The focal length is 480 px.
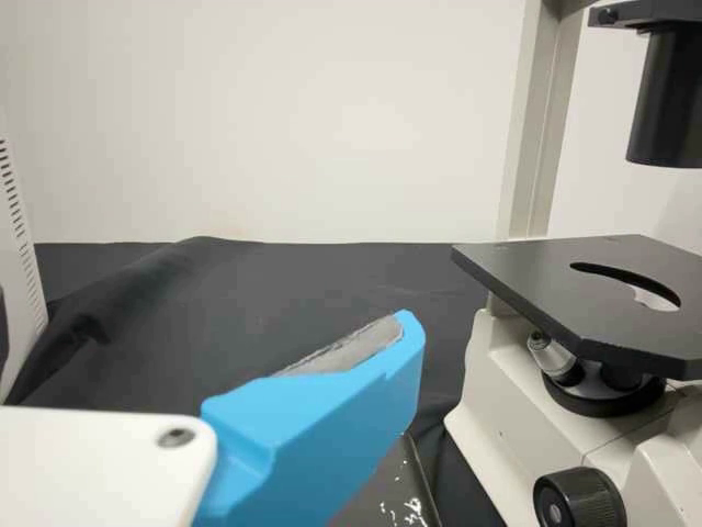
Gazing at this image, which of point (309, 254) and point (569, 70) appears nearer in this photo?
point (569, 70)

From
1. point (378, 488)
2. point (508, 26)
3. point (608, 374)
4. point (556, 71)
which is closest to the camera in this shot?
point (378, 488)

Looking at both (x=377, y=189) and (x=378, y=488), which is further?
(x=377, y=189)

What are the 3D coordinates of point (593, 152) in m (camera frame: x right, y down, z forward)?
(0.522, -0.238, 1.041)

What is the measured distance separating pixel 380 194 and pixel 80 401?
28.63 inches

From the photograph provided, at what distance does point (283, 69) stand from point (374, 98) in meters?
0.194

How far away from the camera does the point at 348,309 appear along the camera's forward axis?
2.477ft

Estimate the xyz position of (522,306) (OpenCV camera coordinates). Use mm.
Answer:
(109, 29, 307)

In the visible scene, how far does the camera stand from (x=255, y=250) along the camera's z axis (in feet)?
3.388

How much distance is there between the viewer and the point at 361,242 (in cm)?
110.9

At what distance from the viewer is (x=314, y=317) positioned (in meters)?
0.724

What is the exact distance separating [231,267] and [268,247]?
0.138 meters

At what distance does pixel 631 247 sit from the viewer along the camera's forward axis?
0.413m

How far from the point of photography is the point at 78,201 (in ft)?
3.508

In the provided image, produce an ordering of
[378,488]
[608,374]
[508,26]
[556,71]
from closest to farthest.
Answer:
[378,488], [608,374], [556,71], [508,26]

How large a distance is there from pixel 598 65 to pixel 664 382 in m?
0.860

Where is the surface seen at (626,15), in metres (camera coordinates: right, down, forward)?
(0.144, -0.129, 0.253)

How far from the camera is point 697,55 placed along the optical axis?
0.265 meters

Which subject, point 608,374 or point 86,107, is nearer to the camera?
point 608,374

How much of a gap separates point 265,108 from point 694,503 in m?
0.946

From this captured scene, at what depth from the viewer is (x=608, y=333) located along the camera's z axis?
0.261m

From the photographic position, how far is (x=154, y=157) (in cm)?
103.6

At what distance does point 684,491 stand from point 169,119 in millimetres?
1028
